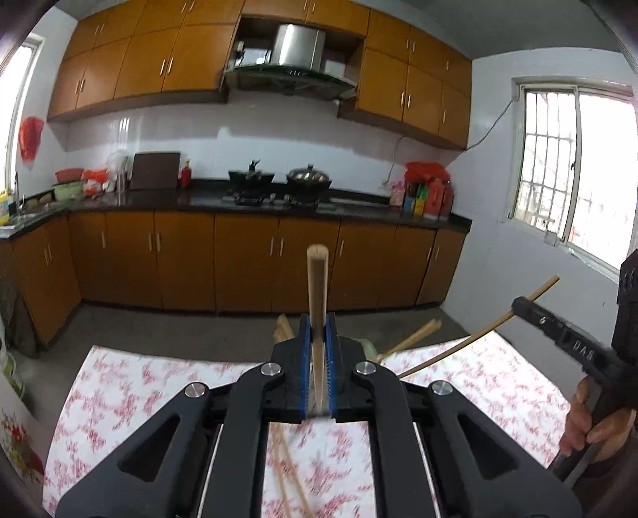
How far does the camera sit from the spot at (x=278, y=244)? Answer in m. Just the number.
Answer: 1.453
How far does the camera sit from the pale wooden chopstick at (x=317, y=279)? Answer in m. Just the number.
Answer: 0.095
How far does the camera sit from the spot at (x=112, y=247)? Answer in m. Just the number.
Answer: 1.148
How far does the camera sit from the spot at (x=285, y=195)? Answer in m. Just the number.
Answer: 1.586
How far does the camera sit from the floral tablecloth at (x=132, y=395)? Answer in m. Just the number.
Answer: 0.308
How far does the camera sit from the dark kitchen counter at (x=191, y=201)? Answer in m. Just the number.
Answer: 1.308
